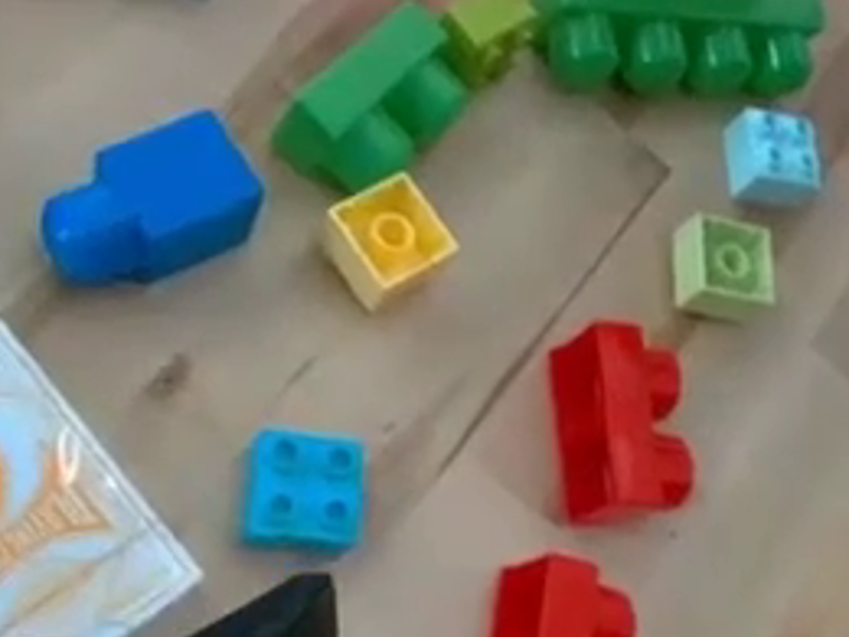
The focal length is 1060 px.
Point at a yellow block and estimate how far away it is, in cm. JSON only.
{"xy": [390, 240], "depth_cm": 35.1}
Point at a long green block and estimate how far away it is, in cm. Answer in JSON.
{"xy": [664, 31], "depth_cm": 41.2}
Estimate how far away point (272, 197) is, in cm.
35.3
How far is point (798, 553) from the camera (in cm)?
39.6
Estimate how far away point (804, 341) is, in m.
0.428
